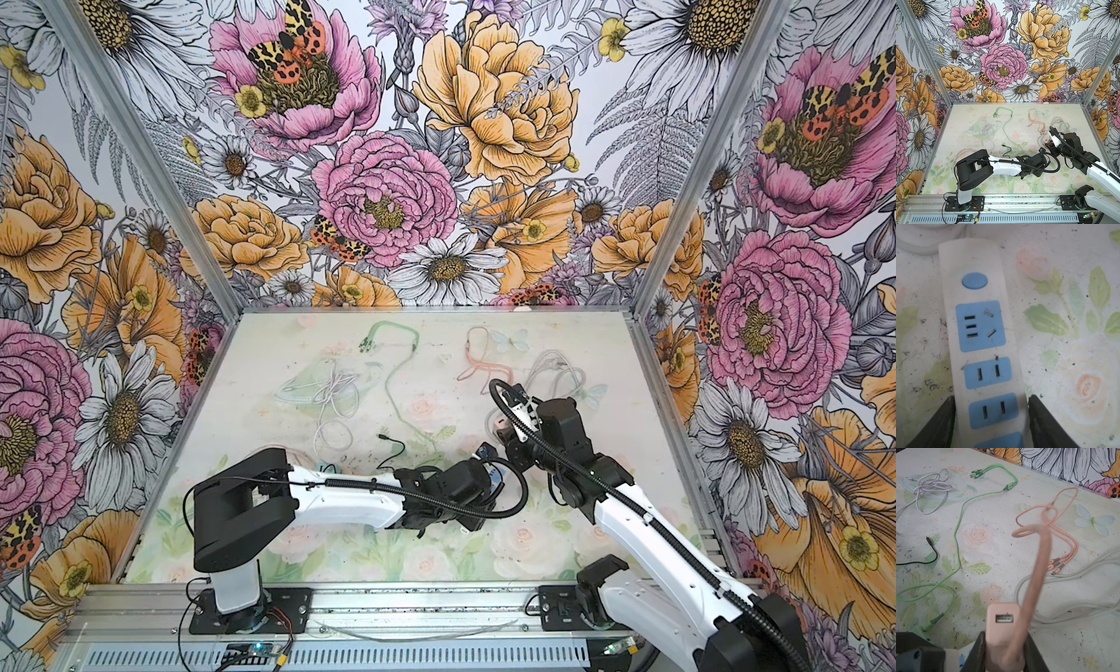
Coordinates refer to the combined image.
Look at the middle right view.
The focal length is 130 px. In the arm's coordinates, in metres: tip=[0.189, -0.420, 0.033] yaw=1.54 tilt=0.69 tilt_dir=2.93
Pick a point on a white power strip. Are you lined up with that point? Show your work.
White power strip: pixel (981, 332)
Where the gripper would land if lowered straight down: (991, 404)
Gap right in the picture ≈ -0.009 m
Gap up in the picture ≈ 0.048 m
Picture right, in the arm's axes = (cos(yaw), sin(yaw)) = (cos(1.54), sin(1.54)) = (0.031, 1.000)
Picture up, in the arm's axes = (-sin(yaw), cos(yaw)) = (-1.000, 0.031)
Move = gap right × picture right + gap up × picture up = -0.009 × (0.031, 1.000) + 0.048 × (-1.000, 0.031) = (-0.048, -0.008) m
Goal = tip + move = (0.189, -0.420) + (-0.048, -0.008) = (0.141, -0.428) m
Length of the move = √((-0.048)² + (-0.008)²) = 0.049 m
Lined up (within 0.02 m)? 0.049 ≥ 0.02, so no
